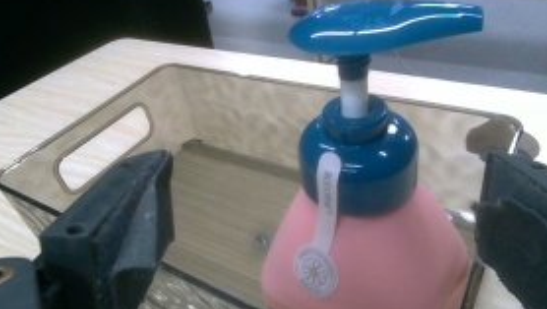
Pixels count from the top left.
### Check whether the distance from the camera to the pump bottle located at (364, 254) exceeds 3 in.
Yep.

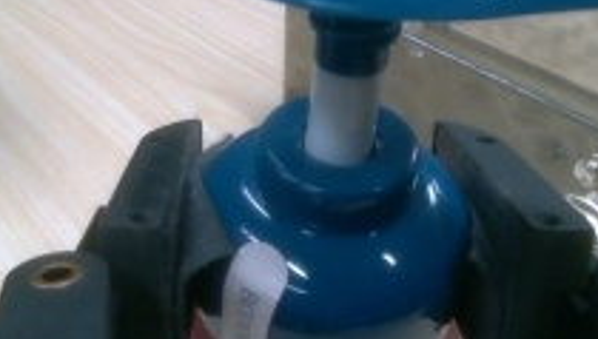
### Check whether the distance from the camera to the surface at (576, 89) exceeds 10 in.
Yep.

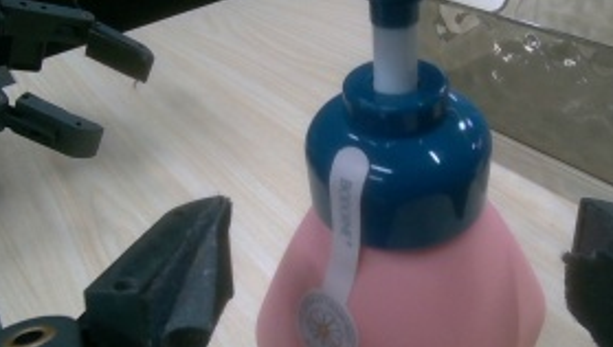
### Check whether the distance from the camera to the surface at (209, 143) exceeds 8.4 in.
Yep.

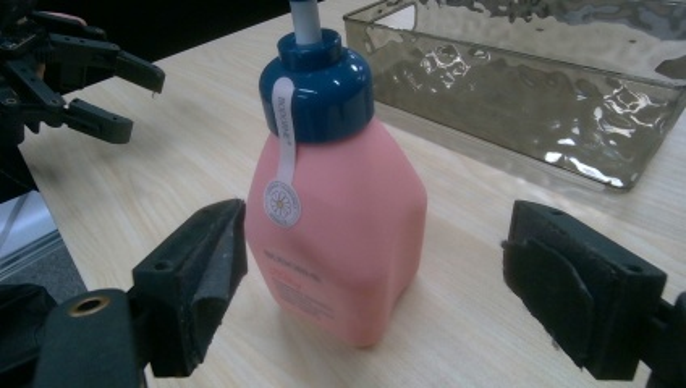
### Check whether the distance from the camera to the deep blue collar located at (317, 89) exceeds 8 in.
Nope.

